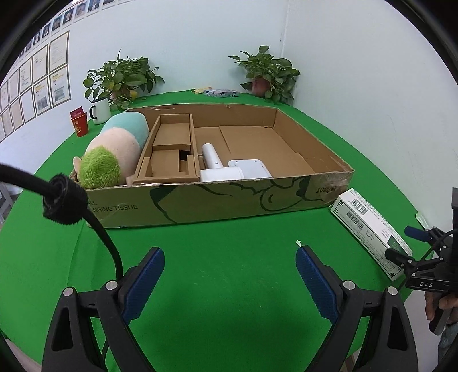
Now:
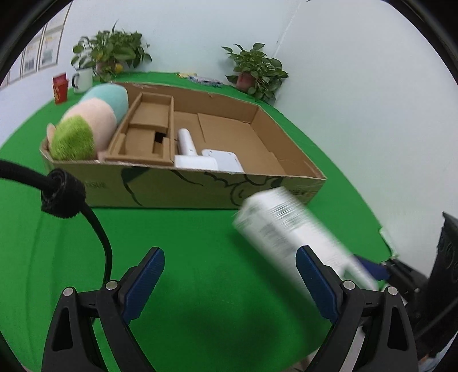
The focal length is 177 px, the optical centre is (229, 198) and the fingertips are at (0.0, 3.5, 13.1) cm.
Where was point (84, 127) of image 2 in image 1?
[108, 156]
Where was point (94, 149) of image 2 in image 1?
[121, 175]
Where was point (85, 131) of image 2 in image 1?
[109, 159]
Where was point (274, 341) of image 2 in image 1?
[307, 340]
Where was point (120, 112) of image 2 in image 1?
[141, 136]
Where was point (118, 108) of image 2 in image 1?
[138, 133]
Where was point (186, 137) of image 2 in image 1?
[210, 151]
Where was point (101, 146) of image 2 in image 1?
[128, 171]
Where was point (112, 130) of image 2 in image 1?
[136, 155]
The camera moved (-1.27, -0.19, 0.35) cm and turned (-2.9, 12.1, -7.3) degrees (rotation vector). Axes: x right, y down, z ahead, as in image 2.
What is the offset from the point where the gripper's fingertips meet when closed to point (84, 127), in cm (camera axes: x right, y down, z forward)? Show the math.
Match in image 1: (108, 156)
Lens distortion: too large to triangulate
Depth ≈ 14.6 cm
Right of the camera ≈ -17.3 cm
Down from the camera ≈ -8.5 cm
Offset = (right, down, depth) − fingertips = (-17.3, -8.5, 14.6) − (0.0, 3.5, 13.1) = (-17.3, -12.0, 1.5) cm
Is that point where the fingertips would close? no
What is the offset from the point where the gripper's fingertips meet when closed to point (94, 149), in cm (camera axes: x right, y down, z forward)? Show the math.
Match in image 1: (121, 175)
Lens distortion: too large to triangulate
Depth ≈ 16.9 cm
Right of the camera ≈ -17.1 cm
Down from the camera ≈ -6.1 cm
Offset = (right, down, depth) − fingertips = (-17.1, -6.1, 16.9) − (0.0, 3.5, 13.1) = (-17.1, -9.6, 3.8) cm
Is that point where the fingertips would close? no
